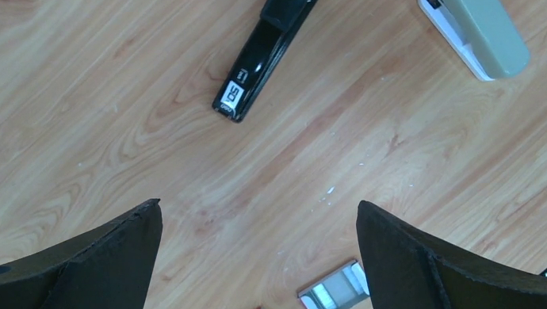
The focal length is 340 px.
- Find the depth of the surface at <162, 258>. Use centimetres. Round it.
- 33 cm or so.
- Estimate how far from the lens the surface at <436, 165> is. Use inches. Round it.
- Maybe 13 in.
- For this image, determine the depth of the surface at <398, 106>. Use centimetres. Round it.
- I'd estimate 33 cm.
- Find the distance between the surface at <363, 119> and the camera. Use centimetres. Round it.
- That's 33 cm.
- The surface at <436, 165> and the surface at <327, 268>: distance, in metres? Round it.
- That's roughly 0.15 m.
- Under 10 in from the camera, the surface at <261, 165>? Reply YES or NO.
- NO
